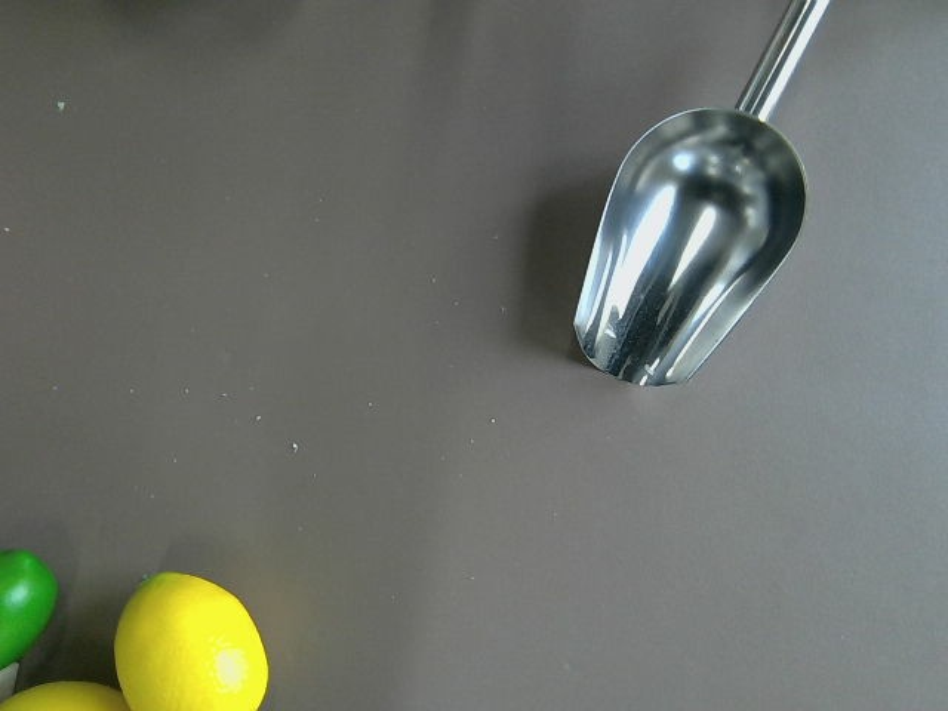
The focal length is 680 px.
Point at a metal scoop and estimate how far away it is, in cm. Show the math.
Location: (702, 218)
Endpoints: (629, 151), (801, 220)
Apparent size = √((801 − 629)² + (220 − 151)²) = 185 px
True size ≈ 9.2 cm
Depth = focal length × true size / apparent size = 680 × 9.2 / 185 = 33.8 cm
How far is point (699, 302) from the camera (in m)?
0.361
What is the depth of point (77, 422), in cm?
39.6
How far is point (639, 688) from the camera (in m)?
0.366
